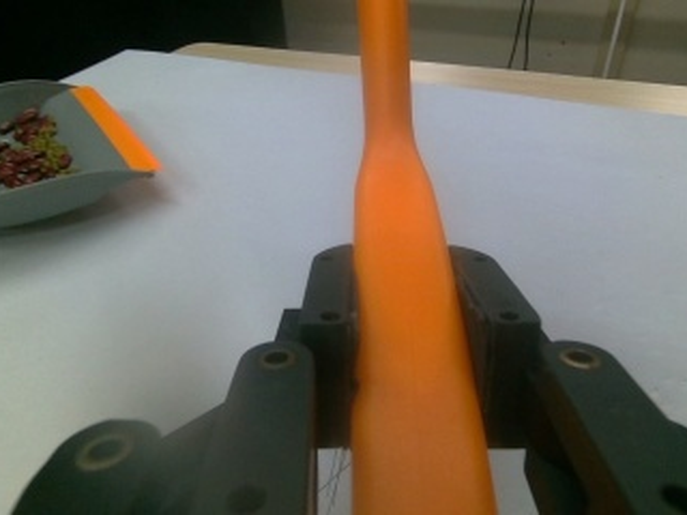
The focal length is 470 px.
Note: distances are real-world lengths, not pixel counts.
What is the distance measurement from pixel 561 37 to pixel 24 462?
1.433 m

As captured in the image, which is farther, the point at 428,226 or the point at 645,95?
the point at 645,95

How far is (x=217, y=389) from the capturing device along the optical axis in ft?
0.609

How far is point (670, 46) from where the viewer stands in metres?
1.138

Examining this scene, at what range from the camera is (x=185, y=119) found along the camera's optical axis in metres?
0.391

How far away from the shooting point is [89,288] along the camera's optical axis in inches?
9.55

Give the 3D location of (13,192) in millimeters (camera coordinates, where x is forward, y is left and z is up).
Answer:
(273, 190, 38)

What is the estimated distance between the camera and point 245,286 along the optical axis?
22.8 cm

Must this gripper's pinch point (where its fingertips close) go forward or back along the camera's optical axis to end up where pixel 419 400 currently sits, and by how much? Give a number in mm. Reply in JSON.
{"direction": "back", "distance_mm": 36}

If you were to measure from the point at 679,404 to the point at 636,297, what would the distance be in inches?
2.00

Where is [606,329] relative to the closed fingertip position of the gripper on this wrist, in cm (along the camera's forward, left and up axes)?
(7.1, -9.3, -2.3)

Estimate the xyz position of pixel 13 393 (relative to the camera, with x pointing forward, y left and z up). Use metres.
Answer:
(0.197, 0.137, -0.057)

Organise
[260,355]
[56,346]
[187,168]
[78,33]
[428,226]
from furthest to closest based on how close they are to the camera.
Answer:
[78,33] > [187,168] > [56,346] > [428,226] > [260,355]

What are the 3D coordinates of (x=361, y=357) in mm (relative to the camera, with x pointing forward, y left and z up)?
(85, -3, -18)

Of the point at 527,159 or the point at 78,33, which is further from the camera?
the point at 78,33

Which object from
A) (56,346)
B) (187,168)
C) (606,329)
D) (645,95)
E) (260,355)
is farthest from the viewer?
(645,95)

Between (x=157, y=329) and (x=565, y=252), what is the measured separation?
0.635 feet

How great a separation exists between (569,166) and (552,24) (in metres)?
1.181

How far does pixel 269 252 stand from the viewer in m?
0.246

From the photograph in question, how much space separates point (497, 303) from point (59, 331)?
0.214 m

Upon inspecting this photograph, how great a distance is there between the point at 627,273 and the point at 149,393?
21.1 cm

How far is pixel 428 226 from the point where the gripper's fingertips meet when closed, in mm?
16

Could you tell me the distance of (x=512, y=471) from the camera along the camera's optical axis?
0.472 ft

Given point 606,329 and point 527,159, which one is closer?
point 606,329

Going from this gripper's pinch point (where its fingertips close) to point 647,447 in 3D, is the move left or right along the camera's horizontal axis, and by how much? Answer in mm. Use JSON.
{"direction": "right", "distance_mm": 22}

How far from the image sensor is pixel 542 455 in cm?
6.9

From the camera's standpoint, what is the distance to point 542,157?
0.282m
